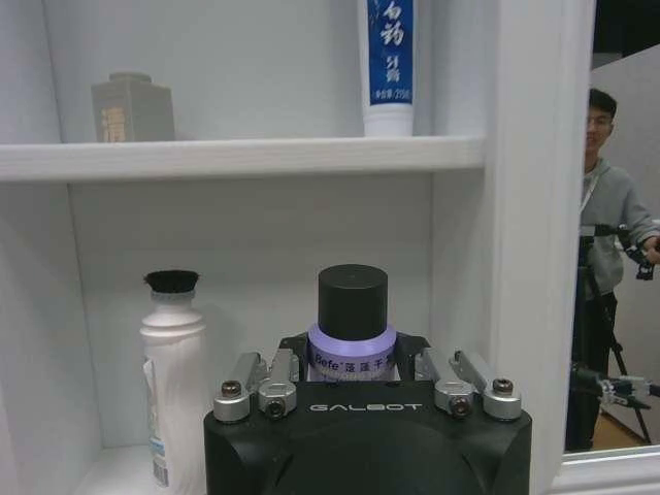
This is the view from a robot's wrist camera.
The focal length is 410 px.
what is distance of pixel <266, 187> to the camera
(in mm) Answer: 305 mm
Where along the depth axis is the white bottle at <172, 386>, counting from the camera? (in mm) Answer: 244 mm
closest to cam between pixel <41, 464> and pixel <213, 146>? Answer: pixel <213, 146>
